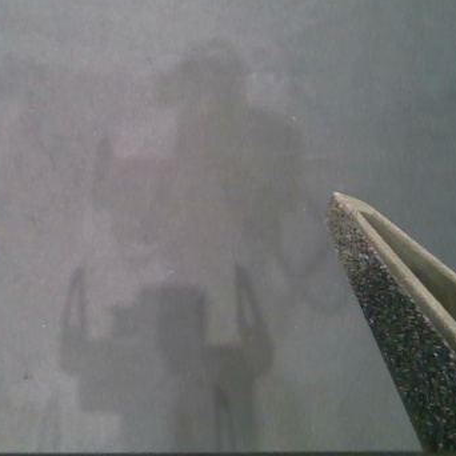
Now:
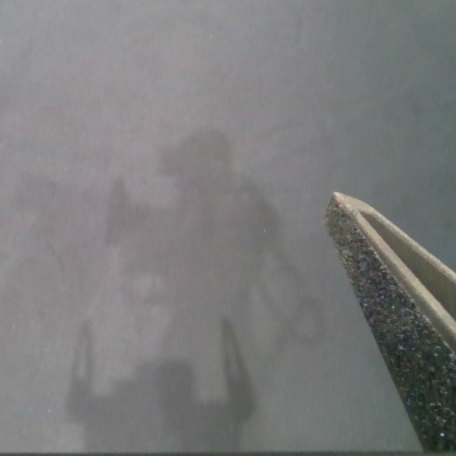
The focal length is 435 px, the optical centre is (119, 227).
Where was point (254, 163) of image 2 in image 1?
[283, 35]
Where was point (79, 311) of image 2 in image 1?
[75, 215]
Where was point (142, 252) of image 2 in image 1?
[147, 145]
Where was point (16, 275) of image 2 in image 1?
[1, 176]
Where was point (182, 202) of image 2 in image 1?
[195, 84]
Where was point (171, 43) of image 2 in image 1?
out of view
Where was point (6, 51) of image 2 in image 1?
out of view
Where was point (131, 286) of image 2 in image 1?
[135, 184]
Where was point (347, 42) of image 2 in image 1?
out of view
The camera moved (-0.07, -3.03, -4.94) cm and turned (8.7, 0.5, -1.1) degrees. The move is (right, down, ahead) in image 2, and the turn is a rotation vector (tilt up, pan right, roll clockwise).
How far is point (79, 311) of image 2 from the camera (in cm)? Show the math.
Match in image 1: (75, 215)
Lens distortion: small
Corrected for the turn = (75, 215) rotated by (-8.7, -0.5, 1.1) degrees = (70, 280)
Shift in y = 280 - 311 = -31 px
Pixels from centre = 280 - 227 = 53 px
Depth = (focal length * move down - pixels from centre * move ahead) / shift = (435 * (-3.03) - 53 * (-4.94)) / (-31) = (-1318.05 - (-261.82)) / (-31) = -1056.23 / (-31) = 34.1 cm
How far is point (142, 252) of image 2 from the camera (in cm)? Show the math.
Match in image 1: (147, 145)
Lens distortion: small
Corrected for the turn = (147, 145) rotated by (-8.7, -0.5, 1.1) degrees = (144, 213)
Shift in y = 213 - 252 = -39 px
Pixels from centre = 213 - 227 = -14 px
Depth = (focal length * move down - pixels from centre * move ahead) / shift = (435 * (-3.03) - (-14) * (-4.94)) / (-39) = (-1318.05 - 69.16) / (-39) = -1387.21 / (-39) = 35.6 cm
